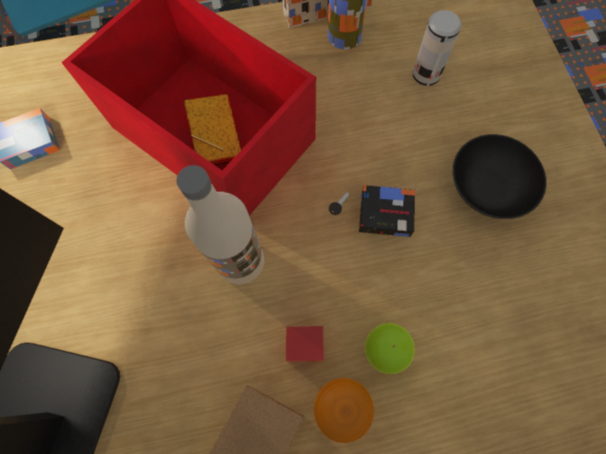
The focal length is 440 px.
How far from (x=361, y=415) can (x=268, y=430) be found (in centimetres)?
13.1

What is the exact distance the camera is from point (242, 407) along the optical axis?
0.613 m

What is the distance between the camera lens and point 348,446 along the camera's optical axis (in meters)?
0.620

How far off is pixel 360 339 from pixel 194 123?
439 millimetres

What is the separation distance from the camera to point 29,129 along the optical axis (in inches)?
30.28

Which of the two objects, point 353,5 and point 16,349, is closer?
point 16,349

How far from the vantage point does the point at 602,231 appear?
716 millimetres

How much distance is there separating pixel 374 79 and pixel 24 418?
2.460ft

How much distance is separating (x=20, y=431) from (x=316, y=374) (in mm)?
374

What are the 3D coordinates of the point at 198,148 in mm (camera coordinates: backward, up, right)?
(-735, 130, -170)

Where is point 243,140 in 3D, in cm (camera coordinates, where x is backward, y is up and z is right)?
(-78.3, 15.1, -10.4)

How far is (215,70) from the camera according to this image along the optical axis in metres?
0.806

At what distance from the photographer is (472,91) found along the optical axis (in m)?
0.812

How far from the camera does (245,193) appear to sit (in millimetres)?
666

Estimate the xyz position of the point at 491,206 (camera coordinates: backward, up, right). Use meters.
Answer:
(-0.730, 0.034, 0.316)

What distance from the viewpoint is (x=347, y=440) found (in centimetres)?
57.2

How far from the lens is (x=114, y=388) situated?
0.646m

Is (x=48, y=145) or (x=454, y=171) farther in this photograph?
(x=48, y=145)

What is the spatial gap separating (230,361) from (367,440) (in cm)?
22.7

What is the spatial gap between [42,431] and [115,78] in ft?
1.722

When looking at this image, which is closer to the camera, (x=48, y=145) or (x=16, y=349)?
(x=16, y=349)
